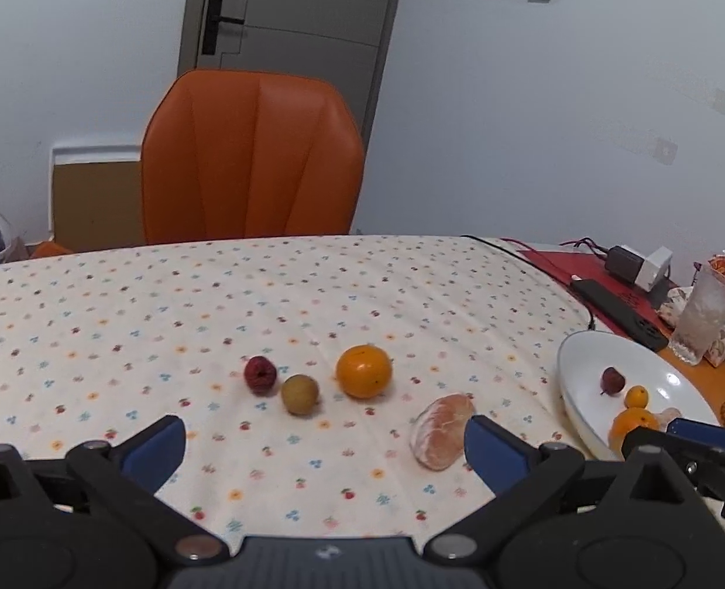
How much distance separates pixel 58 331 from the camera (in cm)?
29.3

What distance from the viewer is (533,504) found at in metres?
0.070

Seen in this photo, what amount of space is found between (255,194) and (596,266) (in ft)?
2.432

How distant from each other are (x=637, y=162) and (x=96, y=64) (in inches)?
71.46

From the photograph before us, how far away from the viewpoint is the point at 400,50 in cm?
167.8

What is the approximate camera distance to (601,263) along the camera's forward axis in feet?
2.436

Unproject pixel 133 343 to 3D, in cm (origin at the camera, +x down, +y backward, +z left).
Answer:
(3.7, -30.7, 17.9)

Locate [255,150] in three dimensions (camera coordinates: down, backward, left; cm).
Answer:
(-32.8, -93.0, 23.8)

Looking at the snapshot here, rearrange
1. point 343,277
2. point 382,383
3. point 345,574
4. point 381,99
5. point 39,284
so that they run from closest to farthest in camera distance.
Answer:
1. point 345,574
2. point 382,383
3. point 39,284
4. point 343,277
5. point 381,99

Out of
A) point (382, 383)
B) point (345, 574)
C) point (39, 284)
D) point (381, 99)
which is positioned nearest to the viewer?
point (345, 574)

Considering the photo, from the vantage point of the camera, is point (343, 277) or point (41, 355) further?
point (343, 277)

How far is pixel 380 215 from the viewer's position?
194.4 cm

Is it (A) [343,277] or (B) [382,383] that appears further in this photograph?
(A) [343,277]

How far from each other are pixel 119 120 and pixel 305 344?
1.601 meters

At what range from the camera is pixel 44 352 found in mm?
270

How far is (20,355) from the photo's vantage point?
0.259m

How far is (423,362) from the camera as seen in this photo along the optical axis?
36.9cm

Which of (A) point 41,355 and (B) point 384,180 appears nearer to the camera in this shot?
(A) point 41,355

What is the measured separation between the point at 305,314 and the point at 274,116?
2.233 feet

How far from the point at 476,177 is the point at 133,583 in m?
1.480

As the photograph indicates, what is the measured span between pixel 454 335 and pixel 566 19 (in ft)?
3.643

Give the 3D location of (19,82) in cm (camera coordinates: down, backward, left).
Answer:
(-85.2, -113.3, 129.1)

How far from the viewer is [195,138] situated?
32.98 inches
